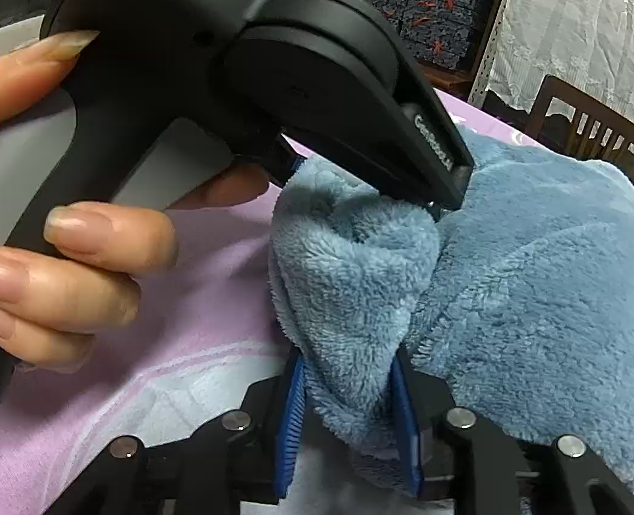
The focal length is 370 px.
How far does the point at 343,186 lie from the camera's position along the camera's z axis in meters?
0.125

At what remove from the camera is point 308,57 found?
6.6 centimetres

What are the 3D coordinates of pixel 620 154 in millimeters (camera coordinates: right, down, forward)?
(656, -229, 578)

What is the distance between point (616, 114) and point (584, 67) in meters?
0.212

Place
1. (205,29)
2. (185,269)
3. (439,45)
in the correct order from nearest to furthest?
1. (205,29)
2. (185,269)
3. (439,45)

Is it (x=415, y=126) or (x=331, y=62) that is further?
(x=415, y=126)

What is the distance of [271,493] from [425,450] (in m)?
0.032

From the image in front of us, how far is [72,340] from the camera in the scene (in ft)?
0.285

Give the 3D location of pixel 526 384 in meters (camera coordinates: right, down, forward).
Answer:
(0.056, 0.035, 0.084)

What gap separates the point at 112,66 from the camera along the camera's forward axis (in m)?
0.074

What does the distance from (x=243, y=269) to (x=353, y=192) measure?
100mm

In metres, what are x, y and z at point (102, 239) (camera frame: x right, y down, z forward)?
(-0.053, -0.004, 0.080)

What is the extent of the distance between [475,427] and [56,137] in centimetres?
11.8

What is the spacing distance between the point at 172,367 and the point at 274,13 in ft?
0.468

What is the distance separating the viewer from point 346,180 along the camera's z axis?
5.03 inches

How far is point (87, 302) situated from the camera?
81 millimetres

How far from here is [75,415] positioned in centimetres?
12.2

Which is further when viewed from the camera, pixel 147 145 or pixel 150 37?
pixel 147 145

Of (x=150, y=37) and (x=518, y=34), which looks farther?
(x=518, y=34)

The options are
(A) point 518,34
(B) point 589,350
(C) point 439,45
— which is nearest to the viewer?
(B) point 589,350

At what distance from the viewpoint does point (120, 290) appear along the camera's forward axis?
91 mm

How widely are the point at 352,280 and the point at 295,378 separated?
0.031 meters

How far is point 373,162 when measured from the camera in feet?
0.336
